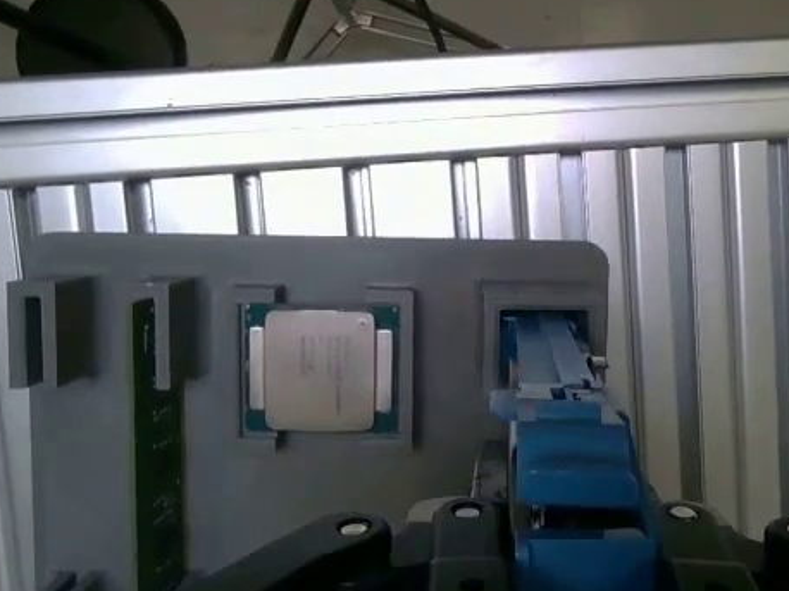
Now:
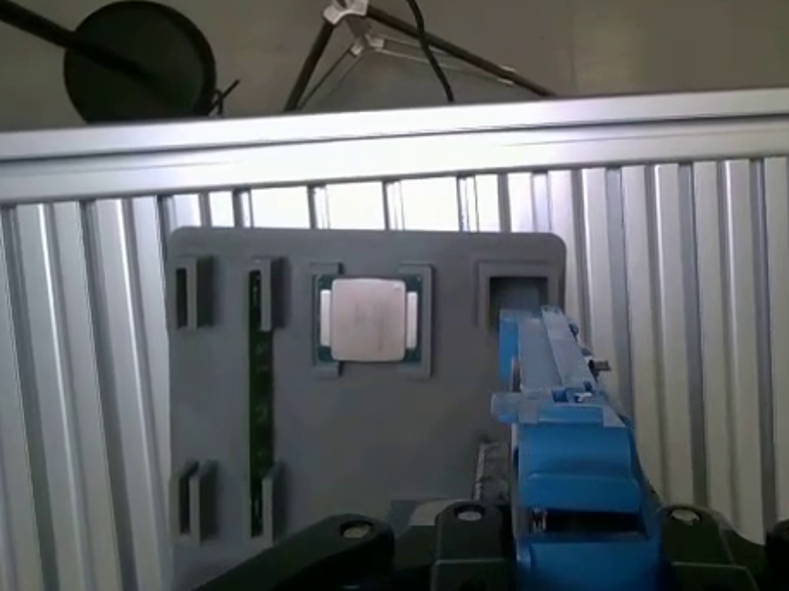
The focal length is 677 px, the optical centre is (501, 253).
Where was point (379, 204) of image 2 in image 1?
[340, 199]
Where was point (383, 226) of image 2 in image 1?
[344, 231]
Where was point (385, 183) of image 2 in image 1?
[347, 169]
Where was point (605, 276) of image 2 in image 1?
[663, 302]
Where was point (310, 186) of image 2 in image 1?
[240, 174]
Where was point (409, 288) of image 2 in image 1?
[380, 323]
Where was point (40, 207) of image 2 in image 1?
out of view
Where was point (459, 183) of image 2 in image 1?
[453, 169]
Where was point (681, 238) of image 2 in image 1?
[770, 248]
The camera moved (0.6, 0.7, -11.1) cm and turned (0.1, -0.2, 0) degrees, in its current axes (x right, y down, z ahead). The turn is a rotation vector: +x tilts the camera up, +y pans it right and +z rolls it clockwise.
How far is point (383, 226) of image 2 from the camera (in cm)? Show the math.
Match in image 1: (344, 231)
Lens distortion: small
With the camera's turn undone = (344, 231) rotated by (-0.1, 0.2, 0) degrees = (346, 232)
Shift in x = 346 − 383 = -37 px
Pixels from centre = 346 − 501 = -155 px
Depth = (focal length × move right − pixels from centre × move ahead) / shift = (677 × 0.6 − (-155) × (-11.1)) / (-37) = (406.2 − 1720.5) / (-37) = -1314.3 / (-37) = 35.5 cm
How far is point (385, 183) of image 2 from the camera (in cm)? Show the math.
Match in image 1: (347, 169)
Lens distortion: small
With the camera's turn undone = (347, 169) rotated by (-0.1, 0.2, 0) degrees = (350, 170)
Shift in x = 350 − 385 = -35 px
Pixels from centre = 350 − 501 = -151 px
Depth = (focal length × move right − pixels from centre × move ahead) / shift = (677 × 0.6 − (-151) × (-11.1)) / (-35) = (406.2 − 1676.1) / (-35) = -1269.9 / (-35) = 36.3 cm
